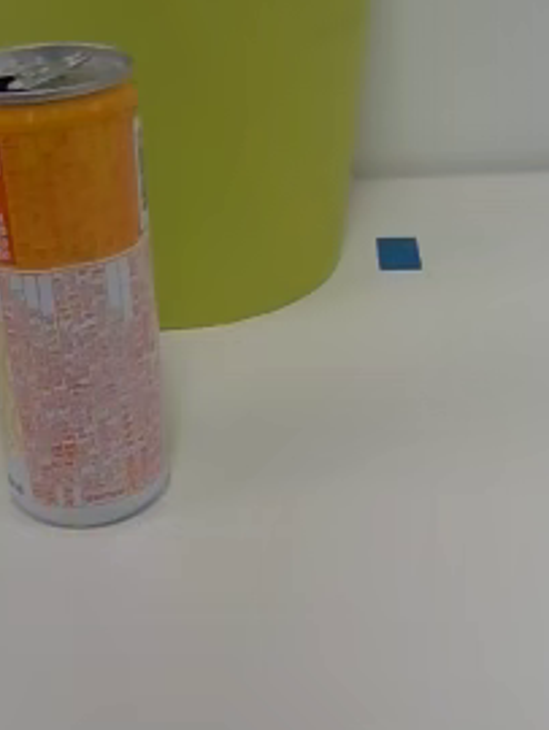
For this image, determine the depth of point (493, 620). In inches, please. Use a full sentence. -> The estimated depth of point (493, 620) from the camera is 11.3 inches.
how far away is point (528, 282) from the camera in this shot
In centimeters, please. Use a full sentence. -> In camera coordinates, point (528, 282) has a depth of 47.6 centimeters.
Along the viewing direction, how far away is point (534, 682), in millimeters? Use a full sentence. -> From the lens, point (534, 682) is about 266 millimeters away.
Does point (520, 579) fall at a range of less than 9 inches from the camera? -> No
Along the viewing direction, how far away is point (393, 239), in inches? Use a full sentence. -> Point (393, 239) is at a depth of 20.6 inches.
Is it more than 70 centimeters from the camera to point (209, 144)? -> No
